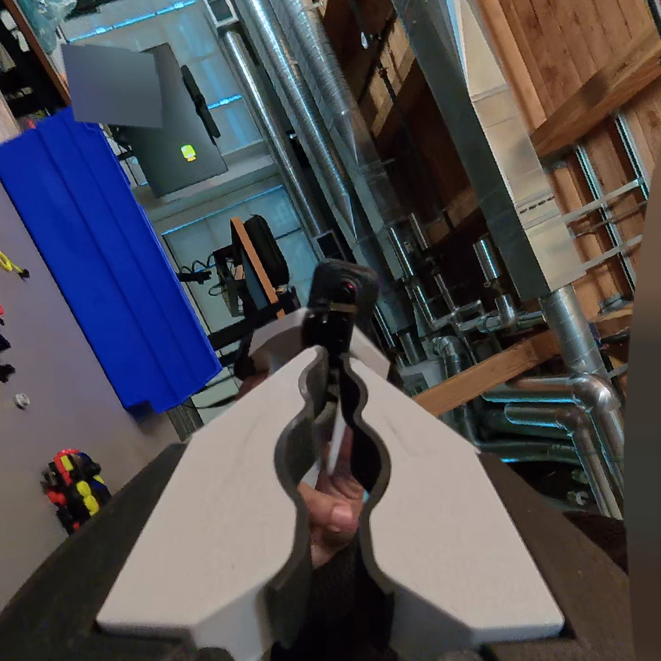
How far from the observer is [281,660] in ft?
0.965

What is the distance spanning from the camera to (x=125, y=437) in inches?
17.17

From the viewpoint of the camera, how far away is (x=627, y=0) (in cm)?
276.2

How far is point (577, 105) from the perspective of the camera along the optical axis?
2.789m

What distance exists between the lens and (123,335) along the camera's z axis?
486 mm

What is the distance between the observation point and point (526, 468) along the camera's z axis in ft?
13.164

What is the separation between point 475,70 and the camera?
9.393ft

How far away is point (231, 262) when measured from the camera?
6.943ft

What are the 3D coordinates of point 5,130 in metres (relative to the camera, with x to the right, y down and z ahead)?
(-0.380, -0.220, 0.626)

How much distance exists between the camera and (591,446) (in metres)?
2.707

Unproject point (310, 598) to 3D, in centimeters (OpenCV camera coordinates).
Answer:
(-1.3, 18.6, 30.3)
